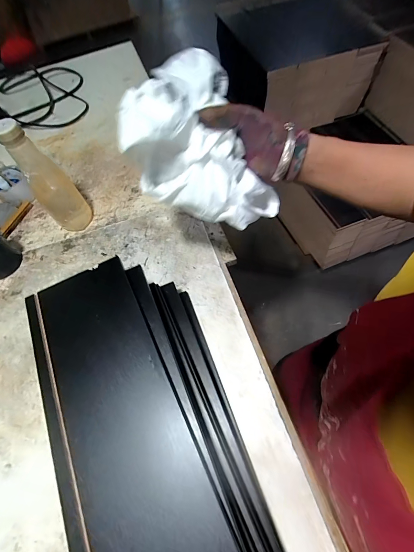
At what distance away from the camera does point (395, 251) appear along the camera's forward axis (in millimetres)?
1402

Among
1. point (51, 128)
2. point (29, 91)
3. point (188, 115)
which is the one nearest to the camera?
point (188, 115)

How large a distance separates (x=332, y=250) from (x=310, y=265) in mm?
305

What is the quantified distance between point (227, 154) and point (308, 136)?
9.5 centimetres

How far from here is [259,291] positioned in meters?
1.455

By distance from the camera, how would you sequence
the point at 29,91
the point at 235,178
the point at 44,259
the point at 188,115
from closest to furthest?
1. the point at 188,115
2. the point at 235,178
3. the point at 44,259
4. the point at 29,91

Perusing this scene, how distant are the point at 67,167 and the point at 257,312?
3.399 feet

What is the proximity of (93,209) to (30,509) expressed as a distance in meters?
0.545

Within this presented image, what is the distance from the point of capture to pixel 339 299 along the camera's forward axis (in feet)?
4.685

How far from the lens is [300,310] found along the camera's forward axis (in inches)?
55.78

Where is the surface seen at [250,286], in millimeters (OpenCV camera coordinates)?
(231, 54, 1463)

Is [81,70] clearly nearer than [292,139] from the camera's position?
No

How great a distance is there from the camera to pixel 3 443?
0.404 metres

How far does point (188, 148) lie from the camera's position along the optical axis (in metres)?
0.318

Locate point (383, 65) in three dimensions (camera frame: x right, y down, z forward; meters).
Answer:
(0.703, -0.840, 1.098)

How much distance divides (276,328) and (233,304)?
3.218ft

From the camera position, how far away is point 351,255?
4.167 ft

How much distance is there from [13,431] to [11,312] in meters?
0.208

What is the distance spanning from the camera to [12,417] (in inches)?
16.61

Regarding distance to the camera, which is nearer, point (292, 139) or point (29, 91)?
point (292, 139)

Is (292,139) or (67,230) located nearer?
(292,139)

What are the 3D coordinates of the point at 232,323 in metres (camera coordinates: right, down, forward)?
(0.043, 0.079, 0.452)

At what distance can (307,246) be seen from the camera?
1.374 metres
